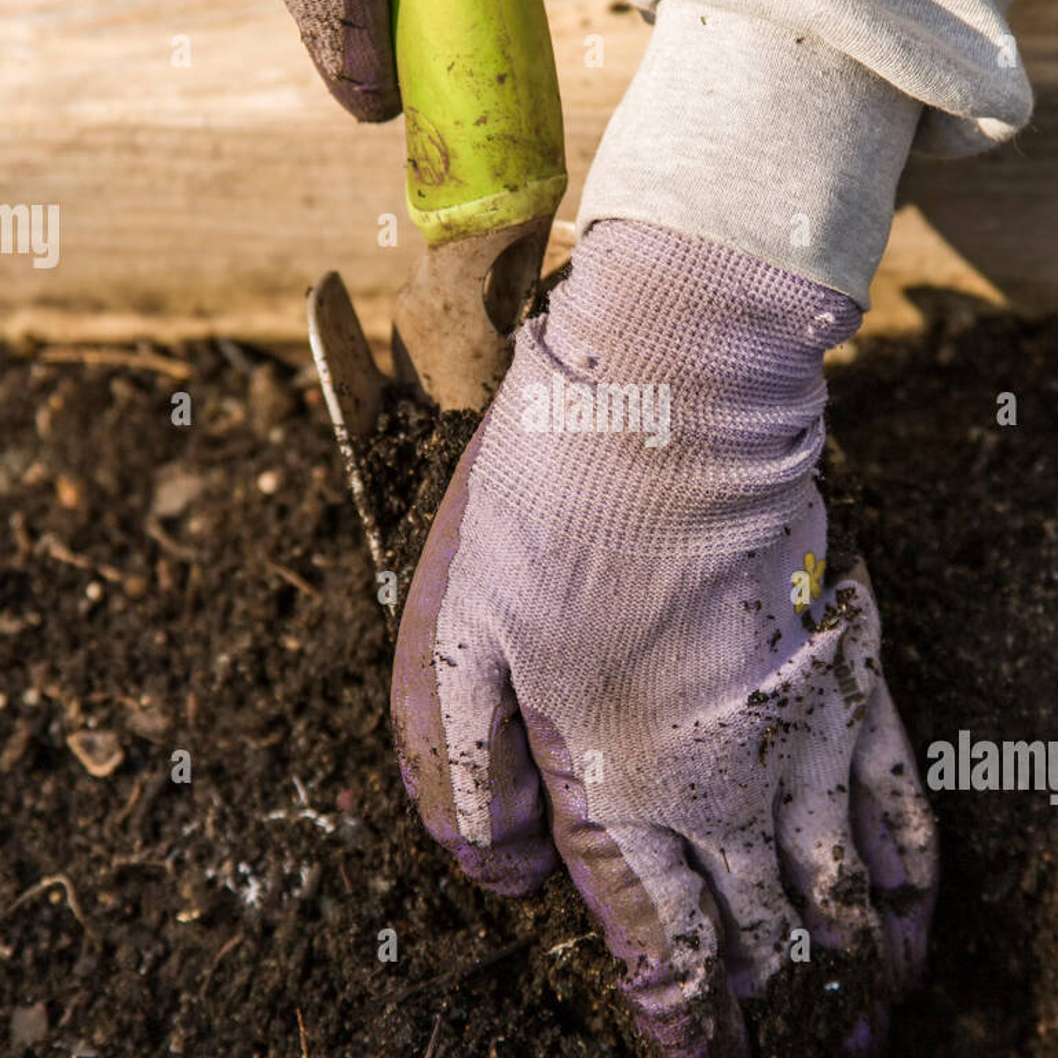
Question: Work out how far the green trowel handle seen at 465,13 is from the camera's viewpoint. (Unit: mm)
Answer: The z-distance from the camera to the green trowel handle seen at 465,13 is 381 mm.

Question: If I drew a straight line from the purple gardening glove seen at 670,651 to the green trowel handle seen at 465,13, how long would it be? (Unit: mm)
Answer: The straight-line distance between the purple gardening glove seen at 670,651 and the green trowel handle seen at 465,13 is 156 mm.

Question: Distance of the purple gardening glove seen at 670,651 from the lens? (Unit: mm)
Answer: Judging by eye, the purple gardening glove seen at 670,651 is 400 mm from the camera.

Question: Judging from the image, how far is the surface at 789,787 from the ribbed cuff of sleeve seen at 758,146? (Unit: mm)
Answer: Taking depth into account, the surface at 789,787 and the ribbed cuff of sleeve seen at 758,146 are 161 mm apart.

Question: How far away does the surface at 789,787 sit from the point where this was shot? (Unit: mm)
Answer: The camera depth at the surface at 789,787 is 425 mm.

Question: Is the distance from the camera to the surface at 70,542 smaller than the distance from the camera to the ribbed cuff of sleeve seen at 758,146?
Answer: No

